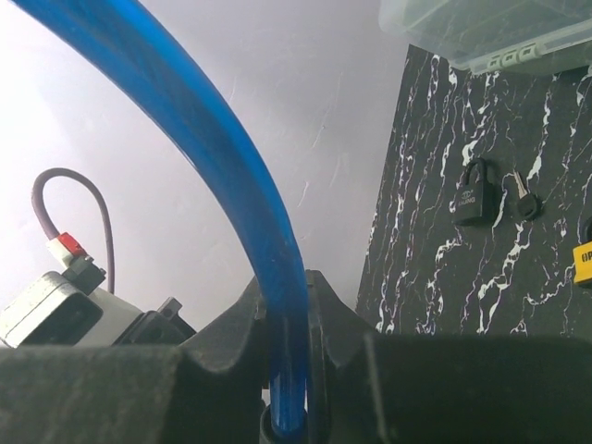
Between the point at x=125, y=316 and the point at x=352, y=271, which is further from where the shot was taken? Format: JSON
Answer: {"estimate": "point at x=352, y=271"}
Compared with the point at x=536, y=228, is the point at x=147, y=64 closer to the camera? Format: JSON
Answer: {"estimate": true}
For the point at x=123, y=188 and the point at x=289, y=329, which is farther from the camera? Format: JSON
Answer: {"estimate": "point at x=123, y=188"}
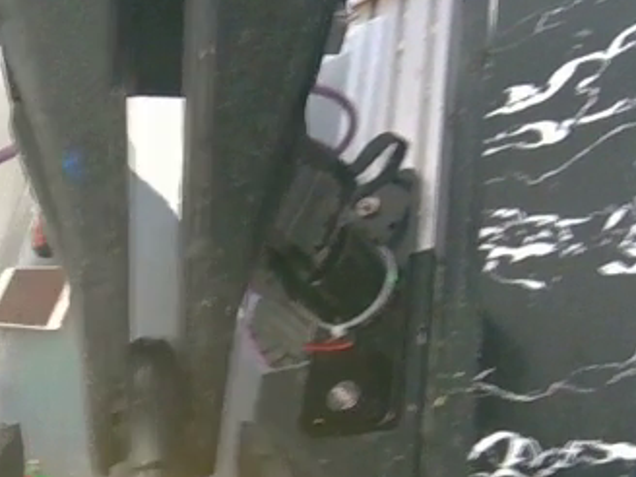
Between the point at x=619, y=181 and the point at x=338, y=80, which is further from where the shot was taken? Format: JSON
Answer: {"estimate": "point at x=338, y=80"}
Compared with the point at x=307, y=446, is the point at x=635, y=417 closer to the camera? Format: JSON
Answer: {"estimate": true}
For the point at x=541, y=408 and the point at x=522, y=220, which is farther from the camera? Format: JSON
Answer: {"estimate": "point at x=522, y=220"}
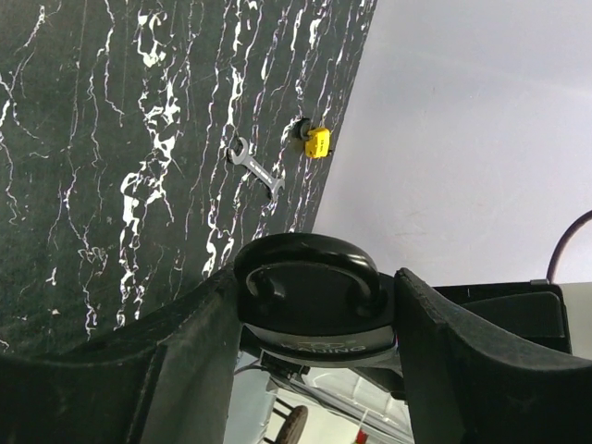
Between the point at x=296, y=242 and the point at x=535, y=114, which is further from where the shot was taken? Format: JSON
Answer: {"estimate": "point at x=535, y=114"}
Compared with the point at x=46, y=342, is the point at x=322, y=130 closer to the camera? Format: JSON
Answer: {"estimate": false}
For the point at x=413, y=80 and the point at x=296, y=265, which is farther from the camera? Format: JSON
Answer: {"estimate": "point at x=413, y=80"}
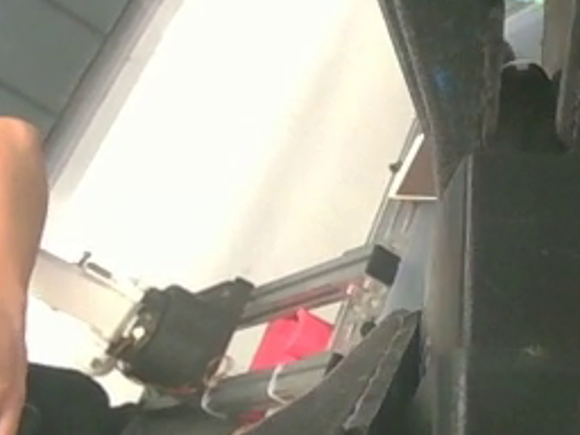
Between the point at x=429, y=112 and the point at x=232, y=338, which is further from where the shot was taken? Format: JSON
Answer: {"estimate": "point at x=232, y=338"}
Compared with the point at x=356, y=336, is the point at x=320, y=248 closer to the camera? Format: JSON
Answer: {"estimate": false}
For the point at x=569, y=125 and the point at x=574, y=404, which is farther from the camera? Format: JSON
Answer: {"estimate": "point at x=569, y=125"}
